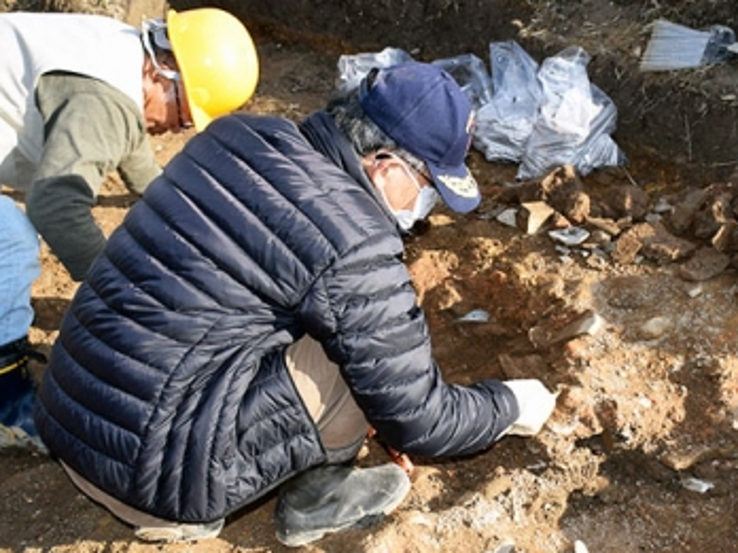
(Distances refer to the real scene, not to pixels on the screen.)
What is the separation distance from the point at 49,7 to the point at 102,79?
10.8 ft

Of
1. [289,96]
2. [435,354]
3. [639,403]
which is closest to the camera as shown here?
[639,403]

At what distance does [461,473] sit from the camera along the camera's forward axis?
3177mm

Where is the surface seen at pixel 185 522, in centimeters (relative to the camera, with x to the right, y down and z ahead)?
(-46, 62, 258)

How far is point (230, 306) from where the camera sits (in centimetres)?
225

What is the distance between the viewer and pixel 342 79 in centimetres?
515

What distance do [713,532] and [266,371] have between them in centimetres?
147

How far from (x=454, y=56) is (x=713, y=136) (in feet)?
5.52

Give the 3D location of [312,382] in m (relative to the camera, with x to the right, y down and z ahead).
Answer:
(-0.14, 0.27, 2.63)

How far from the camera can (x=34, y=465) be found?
3.38 metres

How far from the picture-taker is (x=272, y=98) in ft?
18.1

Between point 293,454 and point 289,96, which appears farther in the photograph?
point 289,96

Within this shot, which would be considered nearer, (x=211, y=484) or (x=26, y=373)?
(x=211, y=484)

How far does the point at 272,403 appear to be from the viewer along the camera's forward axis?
250cm

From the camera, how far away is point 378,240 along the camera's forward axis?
224cm

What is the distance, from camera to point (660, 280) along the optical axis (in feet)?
11.5

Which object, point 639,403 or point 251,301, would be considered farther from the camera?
point 639,403

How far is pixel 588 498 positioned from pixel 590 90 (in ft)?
6.63

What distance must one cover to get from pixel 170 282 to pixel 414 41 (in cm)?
350

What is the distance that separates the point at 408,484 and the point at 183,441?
32.5 inches

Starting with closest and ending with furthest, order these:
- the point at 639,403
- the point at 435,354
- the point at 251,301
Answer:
the point at 251,301, the point at 639,403, the point at 435,354

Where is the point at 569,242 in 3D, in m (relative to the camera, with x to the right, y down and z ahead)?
(0.76, -0.13, 3.77)

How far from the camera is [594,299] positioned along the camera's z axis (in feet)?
11.5
